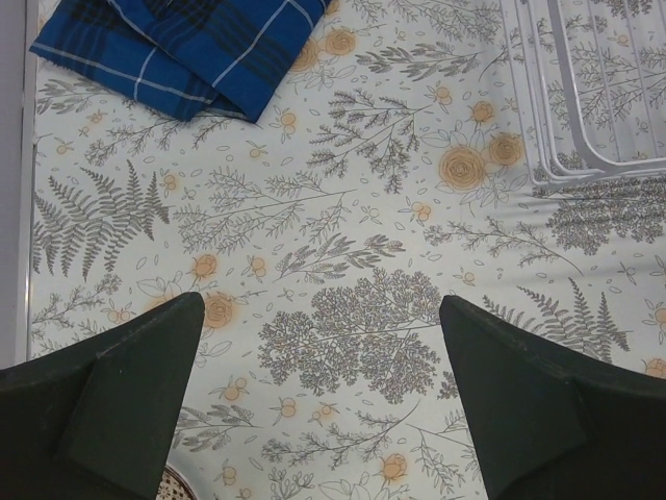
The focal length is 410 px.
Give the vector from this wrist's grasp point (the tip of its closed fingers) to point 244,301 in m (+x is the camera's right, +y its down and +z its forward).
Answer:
(-0.066, 0.022, 0.190)

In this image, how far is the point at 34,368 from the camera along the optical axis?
7.9 cm

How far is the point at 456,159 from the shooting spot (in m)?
0.35

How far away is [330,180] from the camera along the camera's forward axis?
352 millimetres

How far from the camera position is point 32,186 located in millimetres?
365

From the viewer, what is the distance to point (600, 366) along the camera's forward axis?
0.08 m

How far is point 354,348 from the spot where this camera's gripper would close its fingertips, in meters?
0.19

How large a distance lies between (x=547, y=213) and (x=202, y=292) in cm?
29.7

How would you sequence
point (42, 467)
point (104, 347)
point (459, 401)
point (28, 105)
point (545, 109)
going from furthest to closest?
point (28, 105) > point (545, 109) > point (459, 401) > point (104, 347) > point (42, 467)

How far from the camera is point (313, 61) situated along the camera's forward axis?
14.55 inches

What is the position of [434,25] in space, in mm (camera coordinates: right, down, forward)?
(101, -209, 371)

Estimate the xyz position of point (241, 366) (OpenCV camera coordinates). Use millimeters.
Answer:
(-67, 91, 331)

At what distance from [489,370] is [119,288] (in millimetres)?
323

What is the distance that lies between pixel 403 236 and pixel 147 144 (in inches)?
9.49

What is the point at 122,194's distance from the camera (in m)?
0.36

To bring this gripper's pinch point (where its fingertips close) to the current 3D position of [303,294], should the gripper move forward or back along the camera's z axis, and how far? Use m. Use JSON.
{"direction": "forward", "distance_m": 0.189}

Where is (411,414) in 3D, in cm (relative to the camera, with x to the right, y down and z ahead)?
(6.8, 12.6, 32.0)

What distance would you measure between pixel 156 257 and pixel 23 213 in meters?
0.15

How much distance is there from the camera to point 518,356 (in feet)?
0.30

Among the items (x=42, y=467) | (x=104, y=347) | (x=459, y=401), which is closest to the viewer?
(x=42, y=467)

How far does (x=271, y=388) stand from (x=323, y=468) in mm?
74

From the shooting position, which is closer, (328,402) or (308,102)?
(328,402)

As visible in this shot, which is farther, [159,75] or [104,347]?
[159,75]

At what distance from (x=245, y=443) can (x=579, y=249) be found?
0.31 metres

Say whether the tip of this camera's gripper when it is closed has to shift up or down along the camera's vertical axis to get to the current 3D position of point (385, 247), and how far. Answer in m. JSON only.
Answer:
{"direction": "up", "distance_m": 0.023}

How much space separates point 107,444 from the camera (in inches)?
3.37

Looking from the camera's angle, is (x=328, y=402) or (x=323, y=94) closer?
(x=328, y=402)
